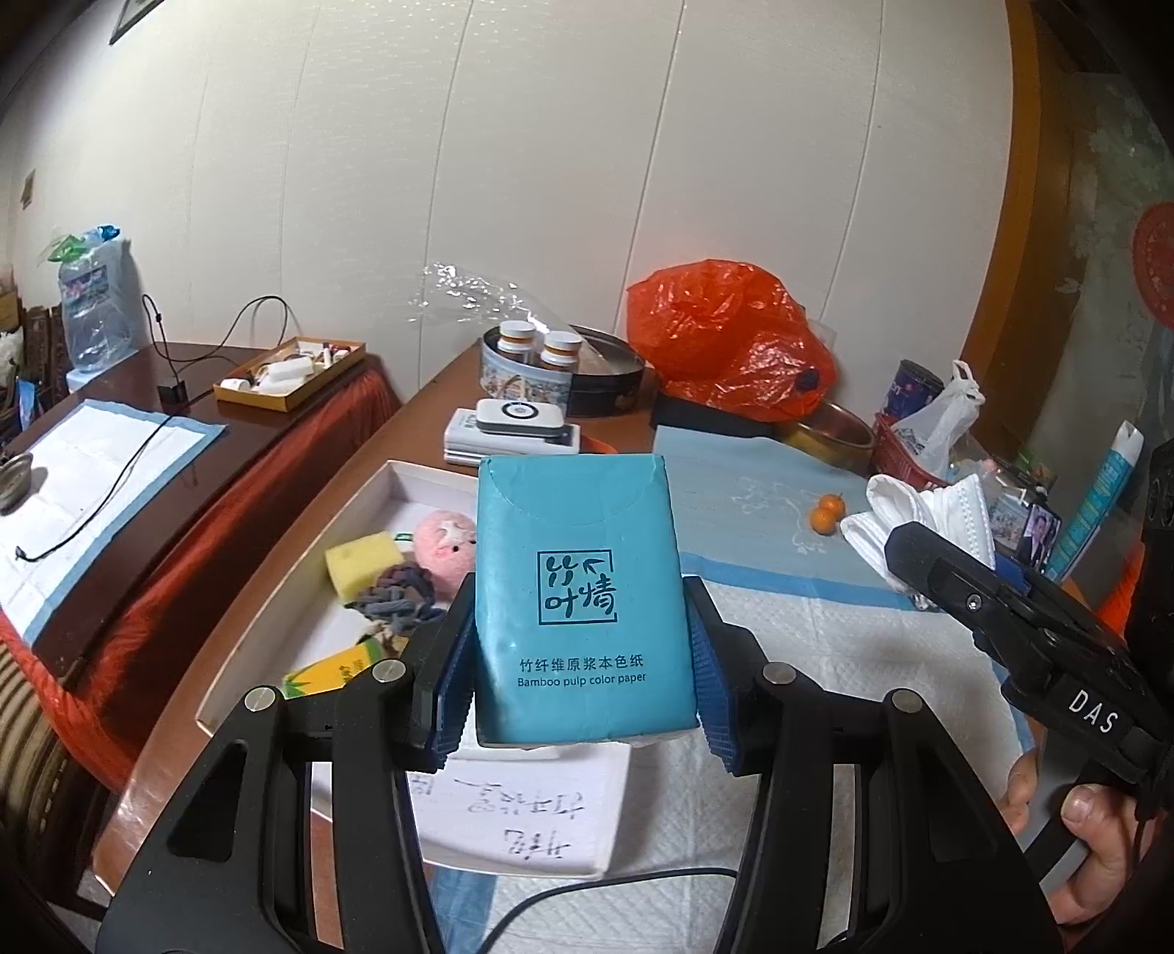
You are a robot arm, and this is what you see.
The teal tissue pack seen at column 585, row 654 or the red plastic bag seen at column 723, row 332: which is more compact in the real world?
teal tissue pack
What vertical direction in the picture is the teal tissue pack seen at column 585, row 654 from the white tray seen at column 540, row 813, up or down?
up
In the frame, which way do you look from the teal tissue pack seen at column 585, row 654 to find the metal bowl seen at column 825, row 442: down or up?
up
Which way, closer to the camera or farther from it, must the white tray seen at column 540, row 813 be carried to arrive at the metal bowl seen at column 825, row 442?
farther
Vertical direction only, in the image: which way is the teal tissue pack seen at column 585, row 654 from the red plastic bag seen at column 723, row 332, up or down?
down
Direction check: does moving the metal bowl seen at column 825, row 442 to the white tray seen at column 540, row 813 mean going left or right in the image?
left
Taking the metal bowl seen at column 825, row 442 as the fixed target, in which direction, right or left, must the teal tissue pack seen at column 585, row 654 travel within the frame?
right
